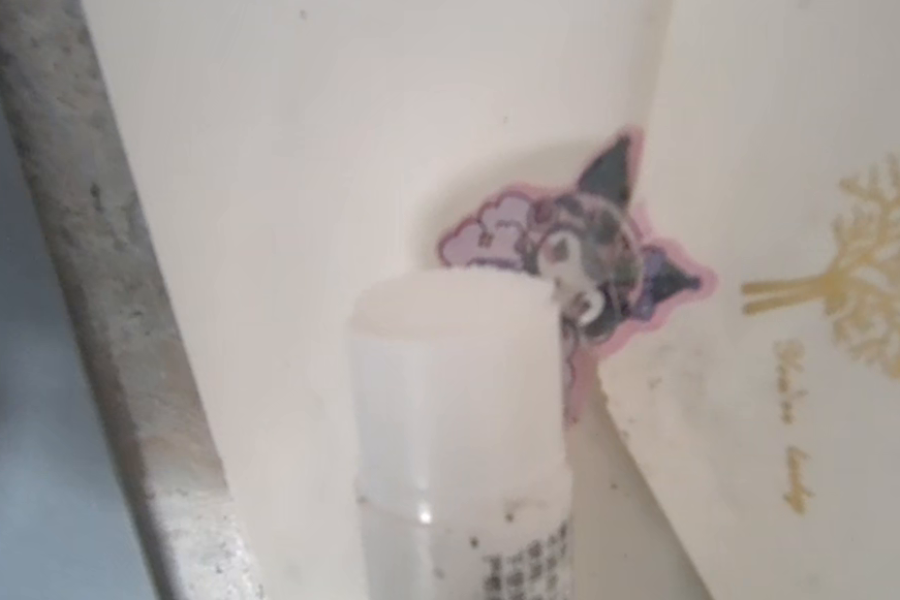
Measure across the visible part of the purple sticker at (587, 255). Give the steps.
Physical size ≈ 2.1 cm
Endpoints: (532, 186), (647, 330)
Apparent size = √((647 - 532)² + (330 - 186)²) = 184 px
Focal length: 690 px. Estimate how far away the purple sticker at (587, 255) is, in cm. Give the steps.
Distance = focal length · physical size / apparent size = 690 · 2.1 / 184 = 7.9 cm
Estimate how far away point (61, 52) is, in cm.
9.0
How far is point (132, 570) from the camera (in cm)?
11.1
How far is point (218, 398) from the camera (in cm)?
9.9
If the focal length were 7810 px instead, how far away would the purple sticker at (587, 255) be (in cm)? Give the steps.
Distance = focal length · physical size / apparent size = 7810 · 2.1 / 184 = 89.1 cm
